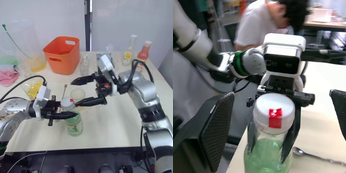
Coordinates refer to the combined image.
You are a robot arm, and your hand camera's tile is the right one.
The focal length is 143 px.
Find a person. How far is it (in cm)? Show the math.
Pixel: (272, 21)
Edges: (236, 30), (307, 7)
Size in the image = sqrt((307 - 236)**2 + (30 - 7)**2) = 75 px
Real size ~ 45.3 cm
Distance = focal length * real size / size in the image = 143 * 45.3 / 75 = 86.4 cm
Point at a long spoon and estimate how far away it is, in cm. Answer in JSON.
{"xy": [316, 157], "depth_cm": 28.6}
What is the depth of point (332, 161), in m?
0.280
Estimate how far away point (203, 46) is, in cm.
30.2
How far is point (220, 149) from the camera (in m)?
0.071
